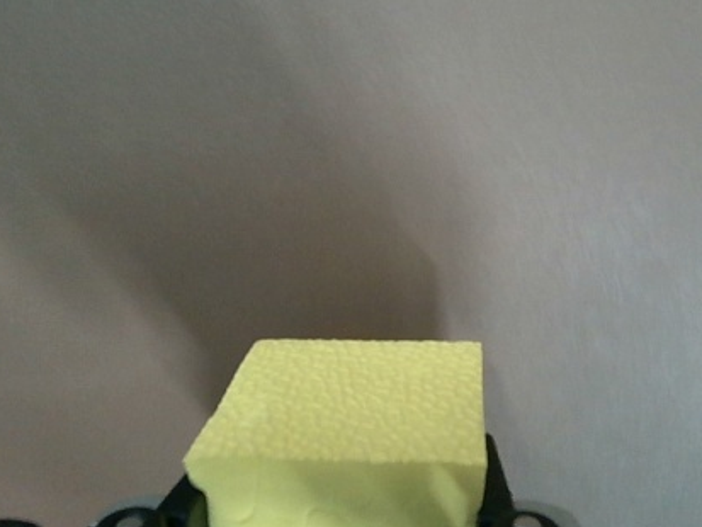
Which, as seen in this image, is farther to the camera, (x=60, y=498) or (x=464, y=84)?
(x=60, y=498)

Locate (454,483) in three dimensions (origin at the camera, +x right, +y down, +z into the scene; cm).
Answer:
(1.9, 3.9, 11.9)

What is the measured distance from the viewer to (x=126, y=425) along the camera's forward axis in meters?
0.221

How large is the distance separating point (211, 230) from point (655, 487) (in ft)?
0.525

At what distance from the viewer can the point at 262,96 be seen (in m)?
0.186

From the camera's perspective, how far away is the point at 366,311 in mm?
200

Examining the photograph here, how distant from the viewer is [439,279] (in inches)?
7.65

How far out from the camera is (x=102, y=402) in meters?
0.219

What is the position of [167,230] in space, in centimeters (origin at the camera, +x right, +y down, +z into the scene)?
(-5.4, -1.0, 20.0)

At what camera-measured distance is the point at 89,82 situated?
0.190 m

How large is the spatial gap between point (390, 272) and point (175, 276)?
6.5 centimetres

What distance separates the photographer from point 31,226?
20.5 centimetres

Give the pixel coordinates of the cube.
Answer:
(347, 410)

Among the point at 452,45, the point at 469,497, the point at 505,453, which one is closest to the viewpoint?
the point at 469,497

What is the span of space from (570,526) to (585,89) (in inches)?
5.40

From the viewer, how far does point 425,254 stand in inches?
7.58

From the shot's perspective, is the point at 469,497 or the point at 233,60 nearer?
the point at 469,497

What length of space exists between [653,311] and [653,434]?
0.041 metres
